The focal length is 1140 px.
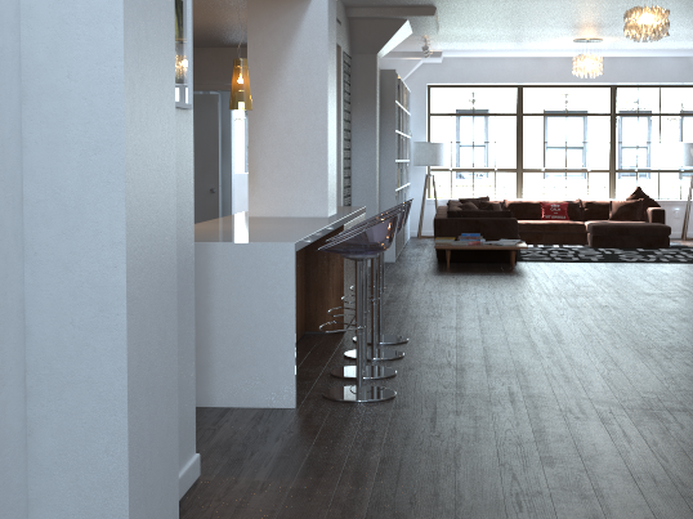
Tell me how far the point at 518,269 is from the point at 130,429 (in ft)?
33.8

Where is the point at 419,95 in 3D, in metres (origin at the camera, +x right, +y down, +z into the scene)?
(1.22, -2.73, 18.95)

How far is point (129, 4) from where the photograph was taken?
131 inches

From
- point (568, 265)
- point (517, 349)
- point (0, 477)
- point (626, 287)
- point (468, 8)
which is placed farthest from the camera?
point (568, 265)

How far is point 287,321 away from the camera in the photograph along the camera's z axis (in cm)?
592

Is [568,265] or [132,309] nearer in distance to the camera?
[132,309]

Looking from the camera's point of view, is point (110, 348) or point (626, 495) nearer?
point (110, 348)

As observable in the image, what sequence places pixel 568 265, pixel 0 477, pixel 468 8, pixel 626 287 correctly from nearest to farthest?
pixel 0 477 < pixel 626 287 < pixel 468 8 < pixel 568 265

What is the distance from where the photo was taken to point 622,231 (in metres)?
16.5

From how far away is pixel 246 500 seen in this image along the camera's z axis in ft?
14.3

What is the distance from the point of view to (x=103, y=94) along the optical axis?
130 inches

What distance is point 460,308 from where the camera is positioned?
9.89 m

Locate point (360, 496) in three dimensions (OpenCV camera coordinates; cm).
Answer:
(5, 91, 440)

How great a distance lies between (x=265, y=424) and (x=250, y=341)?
1.70 ft

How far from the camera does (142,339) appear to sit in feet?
11.5

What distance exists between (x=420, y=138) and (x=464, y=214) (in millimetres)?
4775

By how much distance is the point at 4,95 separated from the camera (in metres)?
3.20

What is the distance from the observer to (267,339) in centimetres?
594

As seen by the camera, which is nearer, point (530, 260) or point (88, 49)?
point (88, 49)

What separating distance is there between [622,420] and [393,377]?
1576 millimetres

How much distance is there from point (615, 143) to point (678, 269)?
20.1ft

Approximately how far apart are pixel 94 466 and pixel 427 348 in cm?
460

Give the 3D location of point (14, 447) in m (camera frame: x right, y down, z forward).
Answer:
(-0.94, 0.53, 3.32)
